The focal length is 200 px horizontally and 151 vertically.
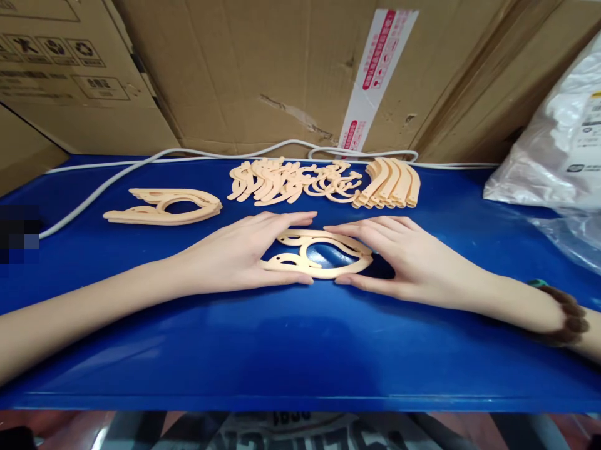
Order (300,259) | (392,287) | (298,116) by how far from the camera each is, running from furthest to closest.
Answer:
1. (298,116)
2. (300,259)
3. (392,287)

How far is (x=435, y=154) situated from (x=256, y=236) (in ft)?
1.269

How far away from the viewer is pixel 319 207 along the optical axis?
0.290 metres

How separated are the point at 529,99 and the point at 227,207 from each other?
1.479ft

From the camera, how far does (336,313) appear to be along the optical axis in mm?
188

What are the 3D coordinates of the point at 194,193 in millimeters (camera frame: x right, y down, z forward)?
(-145, -57, 270)

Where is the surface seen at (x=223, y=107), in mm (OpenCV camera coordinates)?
(-116, -234, 296)

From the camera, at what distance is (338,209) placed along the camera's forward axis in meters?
0.295

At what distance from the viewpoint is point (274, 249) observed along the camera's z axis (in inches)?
8.96

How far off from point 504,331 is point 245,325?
0.744ft

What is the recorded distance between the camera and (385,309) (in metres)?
0.194

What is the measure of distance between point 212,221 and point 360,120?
305 mm

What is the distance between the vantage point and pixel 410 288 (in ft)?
0.572

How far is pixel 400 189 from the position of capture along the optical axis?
0.286 m

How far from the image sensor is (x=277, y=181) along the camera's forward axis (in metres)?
0.303

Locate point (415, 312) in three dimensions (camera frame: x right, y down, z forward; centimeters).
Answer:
(10.5, 10.7, 19.2)

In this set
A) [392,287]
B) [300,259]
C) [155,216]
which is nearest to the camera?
[392,287]

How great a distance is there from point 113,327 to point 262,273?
136mm

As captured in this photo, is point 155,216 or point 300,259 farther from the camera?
point 155,216

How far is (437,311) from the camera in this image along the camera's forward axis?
0.635 ft

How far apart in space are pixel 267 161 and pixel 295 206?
0.397 feet

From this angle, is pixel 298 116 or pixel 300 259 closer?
pixel 300 259
